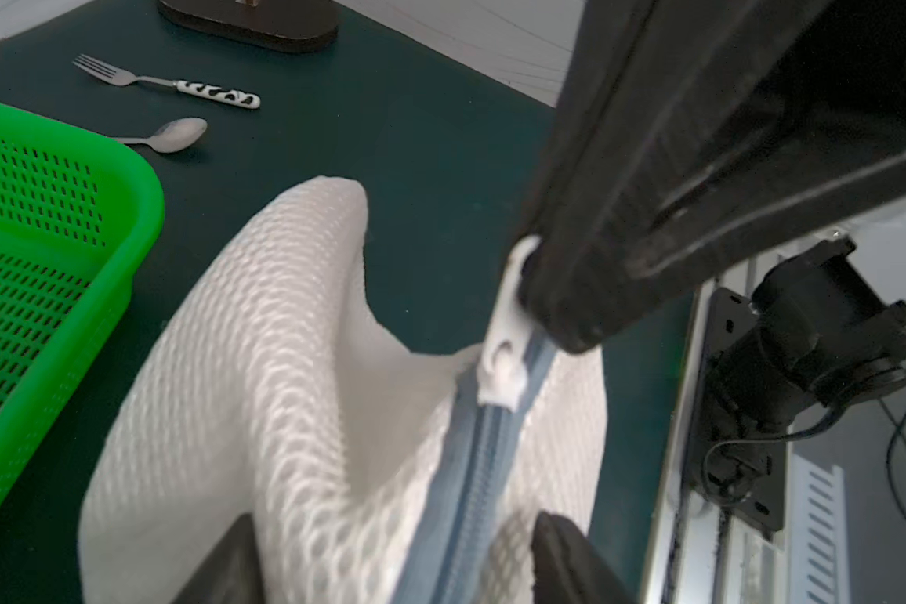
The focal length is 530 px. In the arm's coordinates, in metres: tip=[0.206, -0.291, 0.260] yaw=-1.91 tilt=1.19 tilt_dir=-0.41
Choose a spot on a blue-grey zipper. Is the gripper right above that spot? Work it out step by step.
Blue-grey zipper: at (466, 485)
Spot straight below the gripper: (404, 545)
Gap right in the image: about 0.005 m
Gap up in the image: about 0.002 m
Image right, in the arm's axes = (cos(yaw), sin(yaw)) = (cos(-1.91), sin(-1.91)) = (-0.333, -0.943)
Image up, in the arm's axes = (-sin(yaw), cos(yaw)) = (0.943, -0.333)
Move = gap right * image right + gap up * image up = 0.005 * (-0.333, -0.943) + 0.002 * (0.943, -0.333) = (0.000, -0.005) m
Goal = tip + move = (0.206, -0.291) + (0.000, -0.005) = (0.206, -0.296) m
Length of the move = sqrt(0.000^2 + (-0.005)^2) = 0.005 m
Lined up (within 0.02 m)? 0.005 < 0.02, so yes
